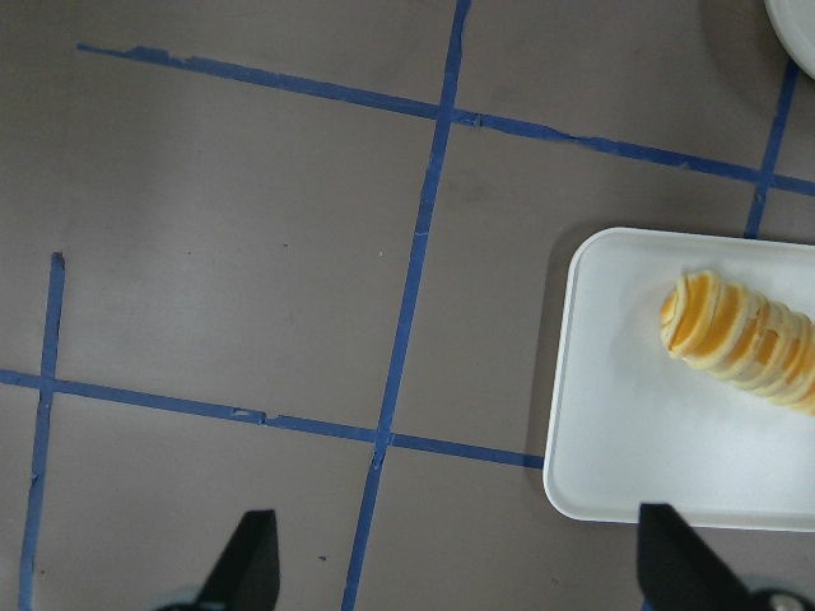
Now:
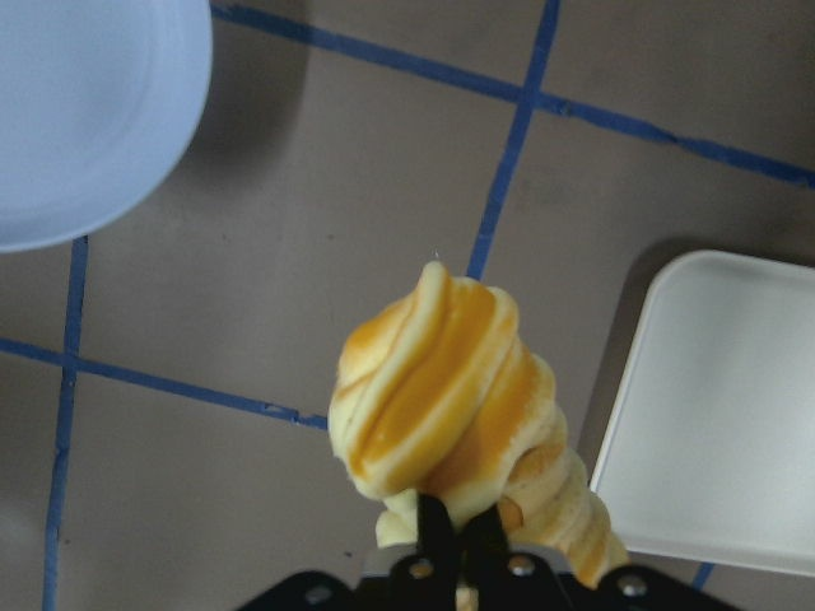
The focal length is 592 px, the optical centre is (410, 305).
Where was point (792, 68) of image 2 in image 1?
[658, 73]
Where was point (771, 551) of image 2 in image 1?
[722, 513]
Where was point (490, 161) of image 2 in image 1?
[419, 167]
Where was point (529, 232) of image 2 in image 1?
[459, 227]
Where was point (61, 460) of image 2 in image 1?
[37, 485]
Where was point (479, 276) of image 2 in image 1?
[420, 270]
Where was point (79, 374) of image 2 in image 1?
[55, 396]
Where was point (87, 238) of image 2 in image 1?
[64, 263]
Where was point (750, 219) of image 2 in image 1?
[646, 201]
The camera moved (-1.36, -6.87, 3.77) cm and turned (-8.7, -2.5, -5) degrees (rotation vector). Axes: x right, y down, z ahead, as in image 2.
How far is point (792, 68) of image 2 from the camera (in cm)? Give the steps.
Same point in image 1: (658, 73)
Lens distortion: small
Without the rotation = (658, 73) rotated by (8.7, 2.5, 5) degrees = (734, -18)
Parallax in y = -18 − 68 = -86 px
Pixels from centre = -18 − 305 = -323 px
Depth = (focal length × move down − pixels from centre × move ahead) ÷ parallax = (592 × (-6.87) − (-323) × 3.77) ÷ (-86) = (-4067.04 − (-1217.71)) ÷ (-86) = -2849.33 ÷ (-86) = 33.1 cm
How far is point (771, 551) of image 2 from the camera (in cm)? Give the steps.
Same point in image 1: (722, 513)
Lens distortion: small
Without the rotation = (722, 513) rotated by (8.7, 2.5, 5) degrees = (726, 447)
Parallax in y = 447 − 551 = -104 px
Pixels from centre = 447 − 305 = 142 px
Depth = (focal length × move down − pixels from centre × move ahead) ÷ parallax = (592 × (-6.87) − 142 × 3.77) ÷ (-104) = (-4067.04 − 535.34) ÷ (-104) = -4602.38 ÷ (-104) = 44.3 cm
